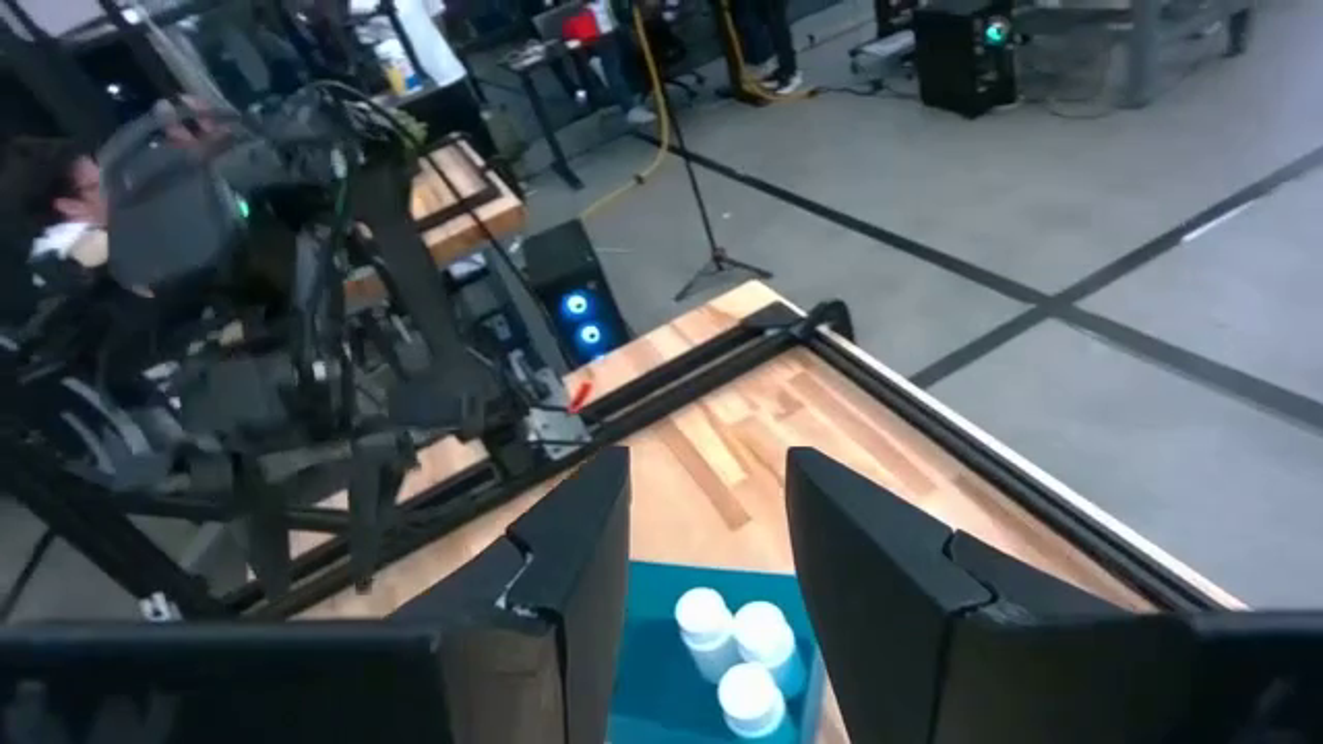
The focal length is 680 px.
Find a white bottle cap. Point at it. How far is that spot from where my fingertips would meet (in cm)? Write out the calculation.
Where the fingertips would meet: at (723, 483), depth ≈ 10.9 cm
White bottle cap: at (699, 608), depth ≈ 49.1 cm
Ahead = object depth - fingertip depth = 49.1 - 10.9 = 38.2 cm
Right of the fingertips ≈ 2.0 cm
Down from the fingertips ≈ 15.7 cm
Total distance = sqrt(ahead^2 + right^2 + down^2) = sqrt(38.2^2 + 2.0^2 + 15.7^2) = 41.3 cm
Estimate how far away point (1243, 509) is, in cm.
137.5
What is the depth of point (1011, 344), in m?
1.99
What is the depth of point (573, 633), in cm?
6.0
